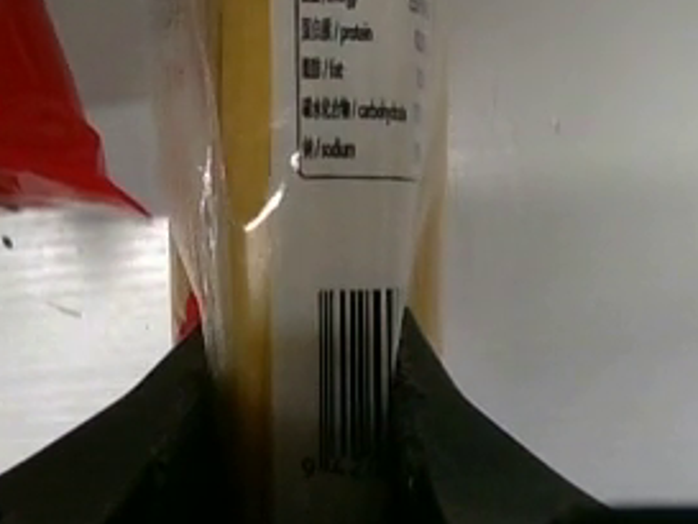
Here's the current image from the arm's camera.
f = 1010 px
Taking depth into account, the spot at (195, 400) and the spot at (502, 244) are 21.9 centimetres apart.
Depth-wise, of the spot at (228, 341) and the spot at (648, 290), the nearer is the spot at (228, 341).
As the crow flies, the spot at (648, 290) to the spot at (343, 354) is 22.1 centimetres.
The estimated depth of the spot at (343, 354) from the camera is 11.1 centimetres.
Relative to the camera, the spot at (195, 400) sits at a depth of 10.5 centimetres.
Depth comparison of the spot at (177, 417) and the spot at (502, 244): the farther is the spot at (502, 244).
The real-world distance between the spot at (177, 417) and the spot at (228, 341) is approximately 1.7 centimetres.
